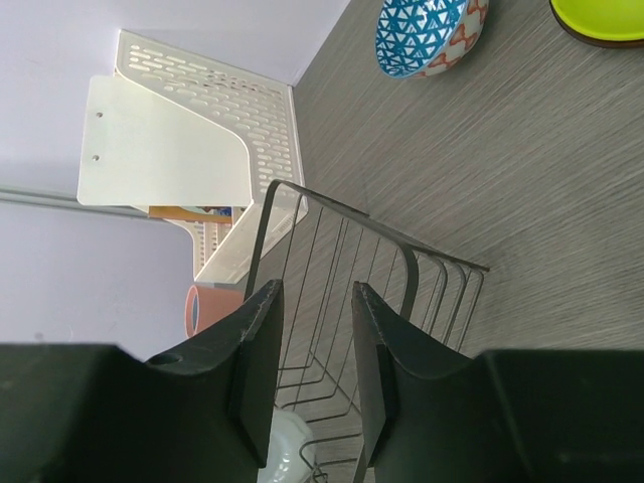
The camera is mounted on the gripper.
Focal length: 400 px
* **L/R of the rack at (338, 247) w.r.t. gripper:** Right.
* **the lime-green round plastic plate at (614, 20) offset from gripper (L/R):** Right: 18 centimeters.
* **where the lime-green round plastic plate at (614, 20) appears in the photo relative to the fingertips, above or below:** Above.
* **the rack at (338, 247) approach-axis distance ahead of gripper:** 24 centimeters.
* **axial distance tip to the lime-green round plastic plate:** 18 centimeters.
